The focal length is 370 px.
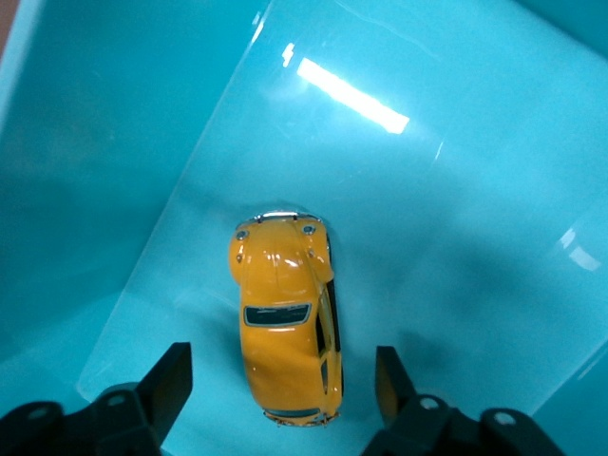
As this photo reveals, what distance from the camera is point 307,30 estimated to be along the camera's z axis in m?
0.167

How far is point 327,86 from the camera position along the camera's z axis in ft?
0.561

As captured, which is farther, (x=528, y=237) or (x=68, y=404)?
(x=68, y=404)

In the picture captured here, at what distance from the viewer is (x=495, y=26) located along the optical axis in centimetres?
15.6

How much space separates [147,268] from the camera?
8.01 inches

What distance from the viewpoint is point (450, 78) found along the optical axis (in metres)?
0.163

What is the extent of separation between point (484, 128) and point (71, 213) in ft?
0.568

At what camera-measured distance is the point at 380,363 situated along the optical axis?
146mm

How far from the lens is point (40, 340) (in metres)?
0.161

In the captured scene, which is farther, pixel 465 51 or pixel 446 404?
pixel 465 51

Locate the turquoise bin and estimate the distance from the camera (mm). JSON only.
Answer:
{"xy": [96, 142], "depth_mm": 121}

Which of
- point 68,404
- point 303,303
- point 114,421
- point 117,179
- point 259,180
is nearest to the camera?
point 114,421

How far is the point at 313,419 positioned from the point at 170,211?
128 millimetres

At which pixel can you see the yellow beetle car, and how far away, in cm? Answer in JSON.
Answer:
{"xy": [286, 314], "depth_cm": 16.4}

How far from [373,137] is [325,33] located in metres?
0.051

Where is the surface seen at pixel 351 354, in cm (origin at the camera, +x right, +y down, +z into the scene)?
(2.4, 6.7, 20.0)

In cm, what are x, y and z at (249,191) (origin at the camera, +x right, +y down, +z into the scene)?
(-2.9, -2.1, 18.8)

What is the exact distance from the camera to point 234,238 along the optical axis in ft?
0.582

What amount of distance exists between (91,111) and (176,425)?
0.631ft
